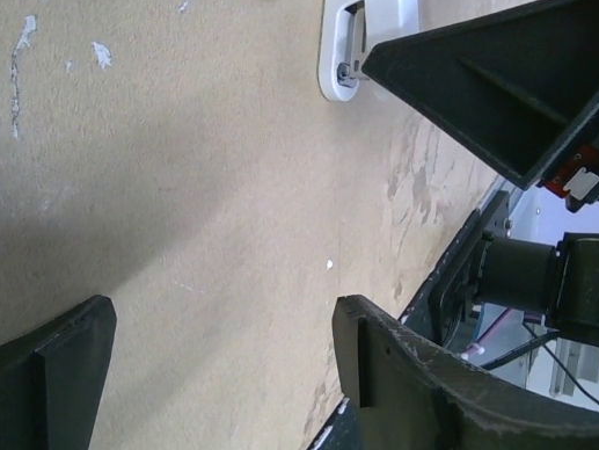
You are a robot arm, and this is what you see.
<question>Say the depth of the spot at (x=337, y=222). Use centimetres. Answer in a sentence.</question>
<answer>The distance from the camera to the spot at (x=337, y=222) is 27cm.</answer>
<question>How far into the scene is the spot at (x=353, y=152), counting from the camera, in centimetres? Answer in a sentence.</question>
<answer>Looking through the camera, the spot at (x=353, y=152) is about 27cm away.</answer>
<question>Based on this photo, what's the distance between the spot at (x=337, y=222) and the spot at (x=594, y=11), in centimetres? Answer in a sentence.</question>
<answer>The distance from the spot at (x=337, y=222) to the spot at (x=594, y=11) is 14cm.</answer>
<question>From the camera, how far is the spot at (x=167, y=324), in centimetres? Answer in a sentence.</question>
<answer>The depth of the spot at (x=167, y=324) is 17cm.</answer>
